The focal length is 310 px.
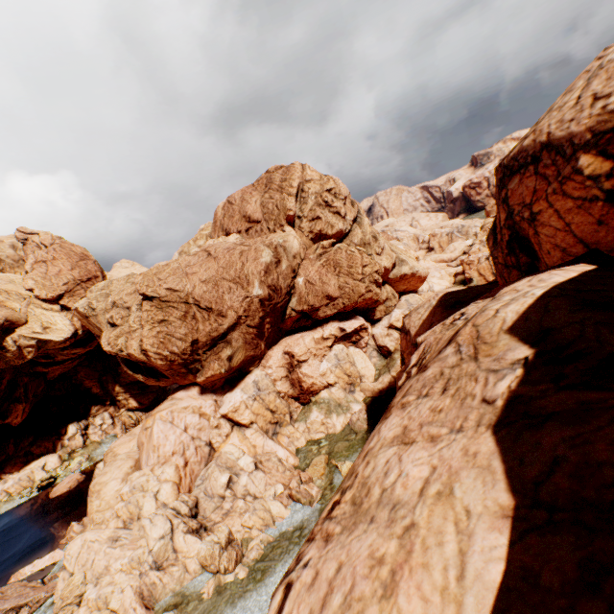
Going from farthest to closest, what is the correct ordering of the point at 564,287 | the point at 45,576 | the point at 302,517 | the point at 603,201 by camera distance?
1. the point at 45,576
2. the point at 302,517
3. the point at 603,201
4. the point at 564,287

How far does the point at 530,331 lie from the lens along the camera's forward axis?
7000mm

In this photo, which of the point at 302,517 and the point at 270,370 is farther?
the point at 270,370

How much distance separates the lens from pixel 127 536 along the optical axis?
77.0ft

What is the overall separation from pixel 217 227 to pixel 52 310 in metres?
29.0

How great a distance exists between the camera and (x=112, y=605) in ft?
67.5

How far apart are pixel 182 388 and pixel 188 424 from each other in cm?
645

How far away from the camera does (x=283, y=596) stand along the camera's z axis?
6.24 metres

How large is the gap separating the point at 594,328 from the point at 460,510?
14.2ft

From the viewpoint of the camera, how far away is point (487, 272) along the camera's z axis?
4684cm

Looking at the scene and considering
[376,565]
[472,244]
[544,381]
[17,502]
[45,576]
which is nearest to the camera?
[376,565]

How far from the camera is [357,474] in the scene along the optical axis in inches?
306

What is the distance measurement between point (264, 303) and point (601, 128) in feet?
99.0

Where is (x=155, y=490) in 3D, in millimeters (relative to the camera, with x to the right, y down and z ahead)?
(-13166, 16008, 26750)

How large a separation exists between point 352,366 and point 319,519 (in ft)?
116

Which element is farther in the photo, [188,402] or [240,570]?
[188,402]

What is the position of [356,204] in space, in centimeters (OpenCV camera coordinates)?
(763, -1579, 4744)

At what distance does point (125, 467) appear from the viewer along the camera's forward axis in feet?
91.4

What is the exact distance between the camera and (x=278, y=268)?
38.4 meters

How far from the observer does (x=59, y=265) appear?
51250 millimetres

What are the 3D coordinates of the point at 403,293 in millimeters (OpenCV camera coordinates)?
(15752, -2273, 50156)

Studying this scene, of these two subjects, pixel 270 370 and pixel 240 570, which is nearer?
pixel 240 570

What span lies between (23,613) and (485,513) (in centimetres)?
3764
